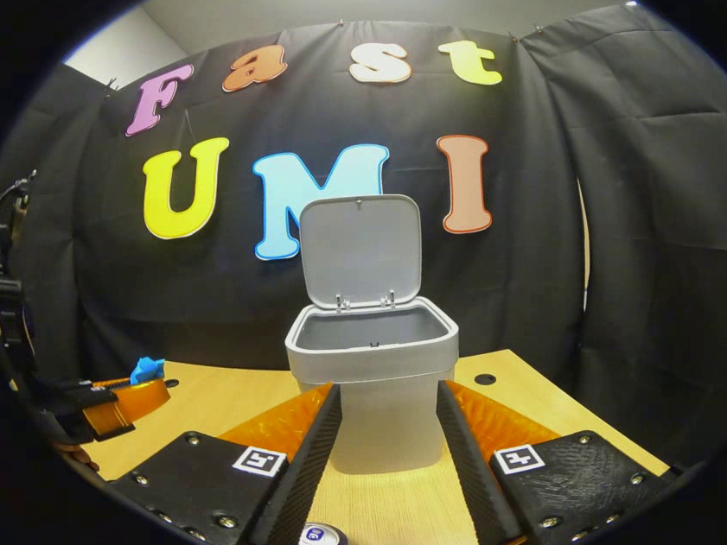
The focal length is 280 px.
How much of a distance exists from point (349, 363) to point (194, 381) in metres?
0.592

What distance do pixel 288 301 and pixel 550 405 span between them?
66.7 cm

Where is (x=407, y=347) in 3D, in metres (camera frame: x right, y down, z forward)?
(0.042, 0.083, 0.255)

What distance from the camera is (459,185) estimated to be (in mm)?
651

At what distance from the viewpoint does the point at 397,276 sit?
1.482 ft

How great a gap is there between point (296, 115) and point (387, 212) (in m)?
0.472

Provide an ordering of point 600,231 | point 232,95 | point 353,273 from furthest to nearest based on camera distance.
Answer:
point 232,95, point 600,231, point 353,273

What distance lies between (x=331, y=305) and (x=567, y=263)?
2.259 ft

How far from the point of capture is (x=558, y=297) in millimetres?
677

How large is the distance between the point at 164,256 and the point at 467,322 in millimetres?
904

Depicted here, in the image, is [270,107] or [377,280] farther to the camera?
[270,107]

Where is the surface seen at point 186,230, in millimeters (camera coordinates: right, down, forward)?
(-484, -126, 625)

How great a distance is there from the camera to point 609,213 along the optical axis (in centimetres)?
48.4

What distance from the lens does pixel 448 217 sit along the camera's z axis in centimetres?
66.7

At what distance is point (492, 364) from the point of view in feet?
2.061

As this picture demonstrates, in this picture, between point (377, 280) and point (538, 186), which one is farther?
point (538, 186)

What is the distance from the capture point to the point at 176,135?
23.33 inches

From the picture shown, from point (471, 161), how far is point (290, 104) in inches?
20.82

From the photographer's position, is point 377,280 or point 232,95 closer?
point 377,280

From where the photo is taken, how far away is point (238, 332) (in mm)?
697

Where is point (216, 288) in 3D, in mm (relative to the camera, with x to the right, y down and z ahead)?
(-401, 51, 672)

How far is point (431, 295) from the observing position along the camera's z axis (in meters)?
0.711

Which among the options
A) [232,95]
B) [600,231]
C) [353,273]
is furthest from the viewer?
[232,95]
